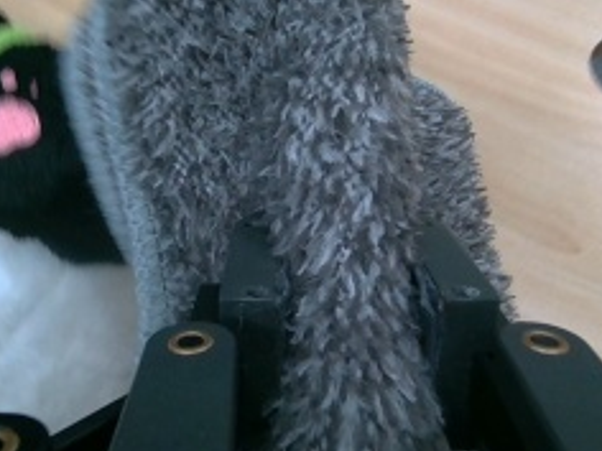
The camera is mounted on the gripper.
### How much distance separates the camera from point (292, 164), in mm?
90 millimetres.

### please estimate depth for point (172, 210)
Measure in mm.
95 millimetres.

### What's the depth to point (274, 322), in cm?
7.5 centimetres.

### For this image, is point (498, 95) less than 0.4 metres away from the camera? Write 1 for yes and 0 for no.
1

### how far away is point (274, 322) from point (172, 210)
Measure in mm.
32 millimetres.

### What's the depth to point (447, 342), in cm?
7.5 centimetres.

